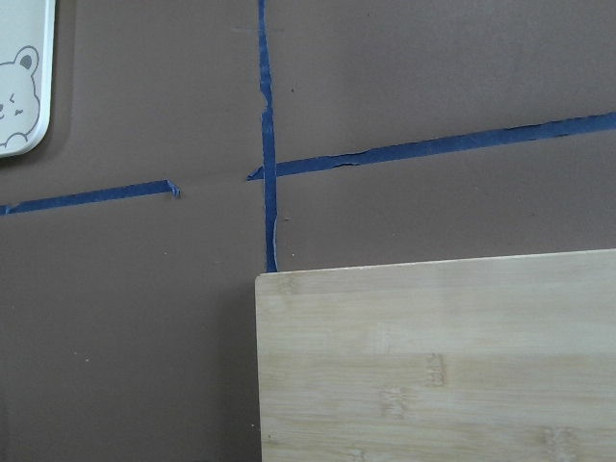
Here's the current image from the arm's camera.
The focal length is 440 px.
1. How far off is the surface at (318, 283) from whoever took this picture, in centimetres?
29.1 cm
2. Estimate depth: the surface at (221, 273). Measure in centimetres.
33.5 cm
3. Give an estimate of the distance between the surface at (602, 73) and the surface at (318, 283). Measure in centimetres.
21.3 cm
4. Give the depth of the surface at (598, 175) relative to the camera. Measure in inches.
10.1 in
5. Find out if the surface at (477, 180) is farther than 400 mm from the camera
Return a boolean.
False
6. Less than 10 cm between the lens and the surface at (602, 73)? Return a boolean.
False
